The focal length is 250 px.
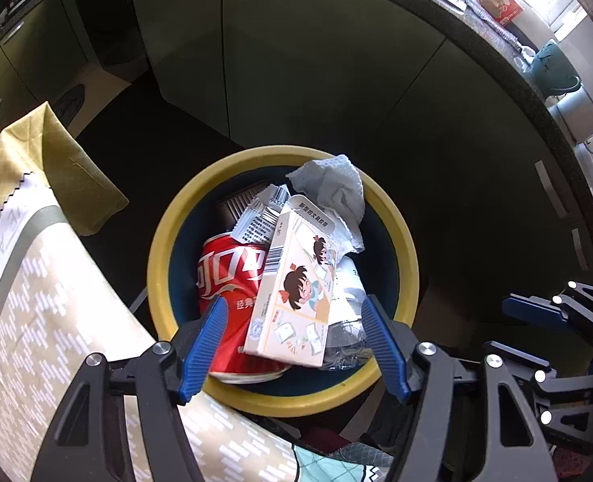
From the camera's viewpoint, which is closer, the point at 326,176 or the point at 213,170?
the point at 213,170

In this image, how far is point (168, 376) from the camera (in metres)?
0.062

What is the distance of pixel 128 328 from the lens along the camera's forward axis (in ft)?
0.440

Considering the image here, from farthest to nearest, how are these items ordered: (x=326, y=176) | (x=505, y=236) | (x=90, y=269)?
1. (x=505, y=236)
2. (x=326, y=176)
3. (x=90, y=269)

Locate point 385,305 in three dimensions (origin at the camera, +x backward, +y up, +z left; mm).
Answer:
(-221, -61, -85)

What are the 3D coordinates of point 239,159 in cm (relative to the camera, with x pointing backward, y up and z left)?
(-19.7, 6.9, 4.8)

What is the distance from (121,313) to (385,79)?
45.2 centimetres

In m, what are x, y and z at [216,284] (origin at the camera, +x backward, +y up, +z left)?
(-0.176, -0.032, 0.059)

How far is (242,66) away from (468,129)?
0.491 metres

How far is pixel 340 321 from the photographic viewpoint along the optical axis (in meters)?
0.174

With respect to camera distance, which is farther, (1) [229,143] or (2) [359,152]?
(1) [229,143]

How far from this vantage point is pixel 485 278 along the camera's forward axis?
1.965ft

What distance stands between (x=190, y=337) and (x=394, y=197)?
0.597 metres

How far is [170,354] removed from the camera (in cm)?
6.9

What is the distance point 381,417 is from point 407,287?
91.2 cm

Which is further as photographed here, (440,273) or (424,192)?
(440,273)

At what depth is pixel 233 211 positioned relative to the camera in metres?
0.218

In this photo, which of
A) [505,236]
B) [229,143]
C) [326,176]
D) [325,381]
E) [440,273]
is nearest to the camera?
[325,381]

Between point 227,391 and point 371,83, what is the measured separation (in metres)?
0.460

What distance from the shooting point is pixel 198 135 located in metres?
0.839

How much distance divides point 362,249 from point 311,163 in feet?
0.306

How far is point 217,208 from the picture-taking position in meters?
0.218

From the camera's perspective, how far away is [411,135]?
0.392 metres
